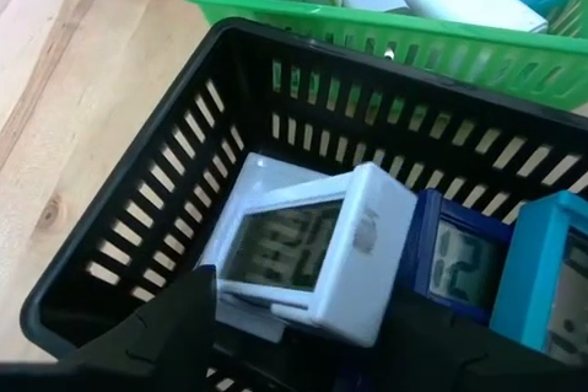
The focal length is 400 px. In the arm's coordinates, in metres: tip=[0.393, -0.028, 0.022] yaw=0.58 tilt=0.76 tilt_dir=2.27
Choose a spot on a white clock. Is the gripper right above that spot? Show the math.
White clock: at (305, 256)
Going straight down, the gripper lands at: (283, 278)
Offset right in the image ≈ 0.005 m
Offset up in the image ≈ -0.001 m
Image right, in the arm's axes = (cos(yaw), sin(yaw)) = (cos(0.58), sin(0.58)) = (0.836, 0.548)
Image up, in the arm's axes = (-sin(yaw), cos(yaw)) = (-0.548, 0.836)
Move = offset right × image right + offset up × image up = 0.005 × (0.836, 0.548) + (-0.001) × (-0.548, 0.836) = (0.005, 0.002) m
Target = tip + move = (0.393, -0.028) + (0.005, 0.002) = (0.398, -0.026) m
Length of the move = √(0.005² + 0.002²) = 0.005 m
Lined up (within 0.02 m)? 0.005 < 0.02, so yes
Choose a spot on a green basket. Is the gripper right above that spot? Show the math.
Green basket: at (555, 69)
Going straight down, the gripper lands at: (283, 278)
Offset right in the image ≈ 0.085 m
Offset up in the image ≈ 0.060 m
Image right, in the arm's axes = (cos(yaw), sin(yaw)) = (cos(0.58), sin(0.58)) = (0.836, 0.548)
Image up, in the arm's axes = (-sin(yaw), cos(yaw)) = (-0.548, 0.836)
Move = offset right × image right + offset up × image up = 0.085 × (0.836, 0.548) + 0.060 × (-0.548, 0.836) = (0.038, 0.097) m
Target = tip + move = (0.393, -0.028) + (0.038, 0.097) = (0.431, 0.069) m
Length of the move = √(0.038² + 0.097²) = 0.104 m
Lined up (within 0.02 m)? 0.104 ≥ 0.02, so no
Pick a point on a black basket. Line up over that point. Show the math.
Black basket: at (276, 95)
Going straight down, the gripper lands at: (283, 278)
Offset right in the image ≈ 0.000 m
Offset up in the image ≈ 0.067 m
Image right, in the arm's axes = (cos(yaw), sin(yaw)) = (cos(0.58), sin(0.58)) = (0.836, 0.548)
Image up, in the arm's axes = (-sin(yaw), cos(yaw)) = (-0.548, 0.836)
Move = offset right × image right + offset up × image up = 0.000 × (0.836, 0.548) + 0.067 × (-0.548, 0.836) = (-0.037, 0.056) m
Target = tip + move = (0.393, -0.028) + (-0.037, 0.056) = (0.356, 0.028) m
Length of the move = √((-0.037)² + 0.056²) = 0.067 m
Lined up before the move (within 0.02 m)? 0.067 ≥ 0.02, so no
